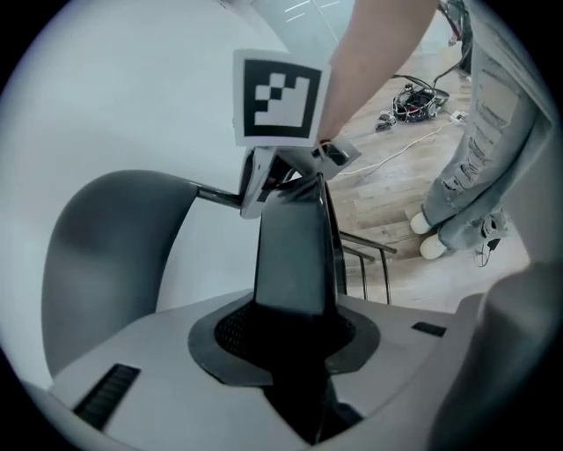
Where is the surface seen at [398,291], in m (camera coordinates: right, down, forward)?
(0.541, 0.309, 0.457)

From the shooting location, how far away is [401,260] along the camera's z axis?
49.7 cm

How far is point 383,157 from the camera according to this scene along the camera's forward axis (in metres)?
0.722

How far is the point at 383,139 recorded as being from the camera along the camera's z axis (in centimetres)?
76.5

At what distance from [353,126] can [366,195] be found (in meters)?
0.806

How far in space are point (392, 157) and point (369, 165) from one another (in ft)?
0.580

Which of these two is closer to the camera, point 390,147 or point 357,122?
point 390,147

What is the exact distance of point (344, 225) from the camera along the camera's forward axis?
730 mm

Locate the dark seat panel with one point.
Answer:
(296, 255)

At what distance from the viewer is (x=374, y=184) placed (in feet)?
2.314

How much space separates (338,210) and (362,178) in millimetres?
279

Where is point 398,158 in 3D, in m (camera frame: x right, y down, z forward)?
(0.781, -0.443, 0.660)

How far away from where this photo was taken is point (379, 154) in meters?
0.748

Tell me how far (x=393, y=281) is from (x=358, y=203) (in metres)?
0.469

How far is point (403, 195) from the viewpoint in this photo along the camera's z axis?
58.3cm

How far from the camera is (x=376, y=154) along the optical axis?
75.9 cm
